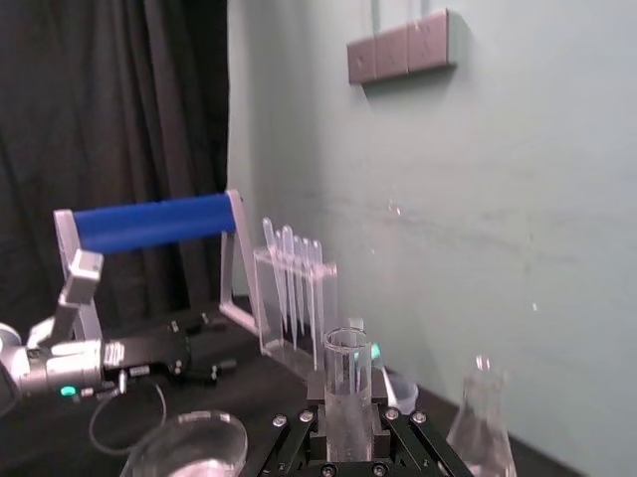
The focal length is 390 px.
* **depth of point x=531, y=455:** 44.5 centimeters
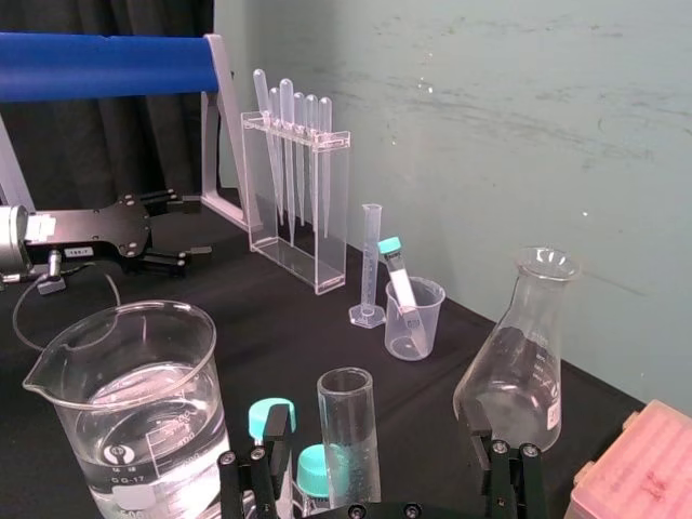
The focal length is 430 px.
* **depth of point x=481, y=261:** 79.3 centimeters
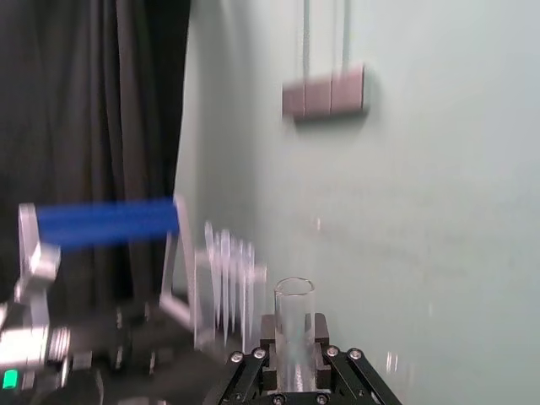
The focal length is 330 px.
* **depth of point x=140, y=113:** 91.6 centimeters
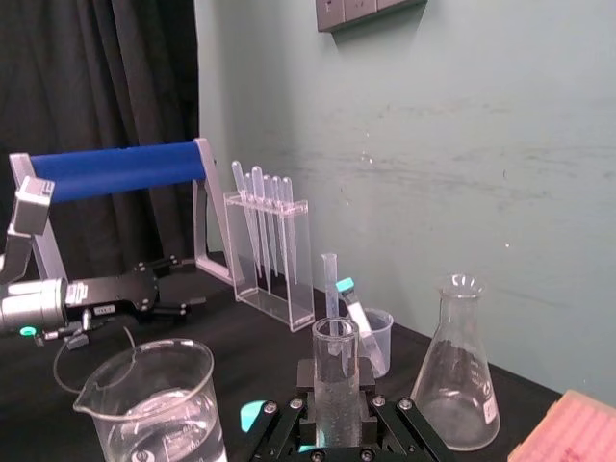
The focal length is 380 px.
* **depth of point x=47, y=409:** 43.2 centimeters
